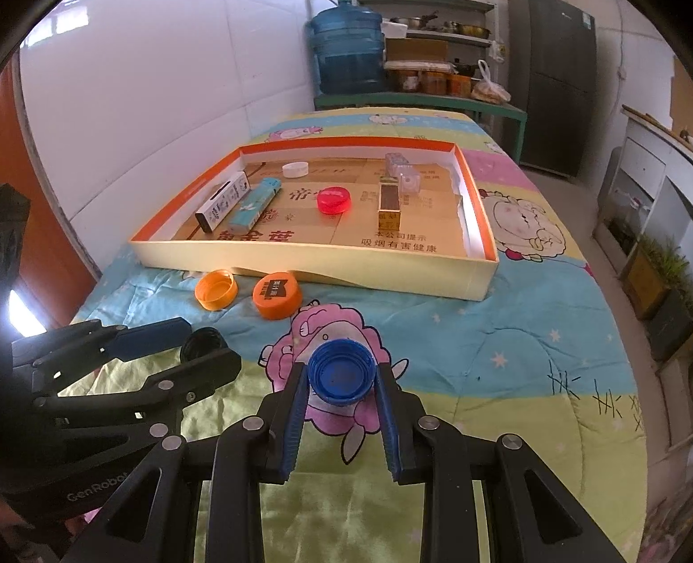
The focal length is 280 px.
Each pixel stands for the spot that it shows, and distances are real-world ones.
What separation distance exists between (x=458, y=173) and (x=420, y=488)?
0.955 ft

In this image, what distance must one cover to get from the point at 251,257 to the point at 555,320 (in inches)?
8.31

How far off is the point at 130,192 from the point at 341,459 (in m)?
0.38

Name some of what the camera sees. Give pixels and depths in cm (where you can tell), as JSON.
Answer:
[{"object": "cartoon quilt", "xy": [505, 351], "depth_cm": 13.6}, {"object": "blue water jug", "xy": [349, 52]}, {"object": "blue bottle cap", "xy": [341, 378], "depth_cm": 12.0}, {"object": "tray", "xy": [313, 266], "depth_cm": 17.2}]

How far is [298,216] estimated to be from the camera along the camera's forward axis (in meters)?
0.24

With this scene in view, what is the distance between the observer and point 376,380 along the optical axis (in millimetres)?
111

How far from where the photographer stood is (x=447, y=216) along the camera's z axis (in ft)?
0.74

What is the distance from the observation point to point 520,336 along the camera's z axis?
5.56 inches

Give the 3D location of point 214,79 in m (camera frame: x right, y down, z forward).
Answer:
(-0.245, -0.388, 0.371)

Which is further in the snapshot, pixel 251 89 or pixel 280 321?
pixel 251 89

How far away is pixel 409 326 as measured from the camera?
15.3cm

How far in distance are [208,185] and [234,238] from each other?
0.431ft

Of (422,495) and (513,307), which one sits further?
(513,307)

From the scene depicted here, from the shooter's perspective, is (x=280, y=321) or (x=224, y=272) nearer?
(x=280, y=321)

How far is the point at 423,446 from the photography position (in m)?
0.07

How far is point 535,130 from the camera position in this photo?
1.39 m

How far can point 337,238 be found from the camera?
21.4 centimetres

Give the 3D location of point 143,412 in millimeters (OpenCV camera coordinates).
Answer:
(-78, 48, 75)
